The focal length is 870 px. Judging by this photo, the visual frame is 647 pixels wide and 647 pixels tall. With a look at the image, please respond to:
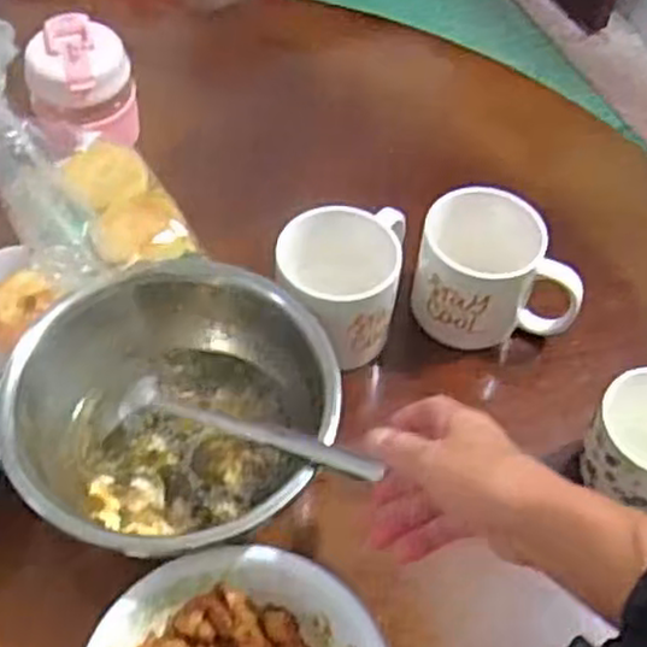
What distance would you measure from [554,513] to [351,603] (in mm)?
175

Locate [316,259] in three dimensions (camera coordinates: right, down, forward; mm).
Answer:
(-5, -47, 641)

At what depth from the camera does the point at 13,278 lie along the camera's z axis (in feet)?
2.153

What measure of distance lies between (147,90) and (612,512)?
2.470 ft

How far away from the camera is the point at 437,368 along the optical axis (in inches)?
29.92

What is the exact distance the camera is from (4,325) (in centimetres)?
62.2

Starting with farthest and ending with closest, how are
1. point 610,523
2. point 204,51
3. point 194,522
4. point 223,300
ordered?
1. point 204,51
2. point 223,300
3. point 194,522
4. point 610,523

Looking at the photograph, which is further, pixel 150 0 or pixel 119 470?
pixel 150 0

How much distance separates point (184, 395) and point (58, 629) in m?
0.184

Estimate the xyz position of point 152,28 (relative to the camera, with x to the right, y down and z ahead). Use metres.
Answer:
(-0.213, -0.368, 1.091)

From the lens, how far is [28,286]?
652 millimetres

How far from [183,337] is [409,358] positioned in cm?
20.7

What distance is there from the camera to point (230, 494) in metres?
0.600

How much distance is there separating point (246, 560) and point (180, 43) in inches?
28.57

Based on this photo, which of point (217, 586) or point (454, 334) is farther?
point (454, 334)

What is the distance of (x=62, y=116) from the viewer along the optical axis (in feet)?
2.365

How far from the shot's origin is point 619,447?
1.877 ft

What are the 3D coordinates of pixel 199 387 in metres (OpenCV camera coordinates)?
(-0.094, 0.048, 0.655)

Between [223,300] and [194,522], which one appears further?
[223,300]

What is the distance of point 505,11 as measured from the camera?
248.1cm

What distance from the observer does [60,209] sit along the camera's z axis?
2.100 feet

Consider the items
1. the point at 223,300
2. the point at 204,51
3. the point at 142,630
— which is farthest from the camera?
the point at 204,51

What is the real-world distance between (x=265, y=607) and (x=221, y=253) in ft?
1.205
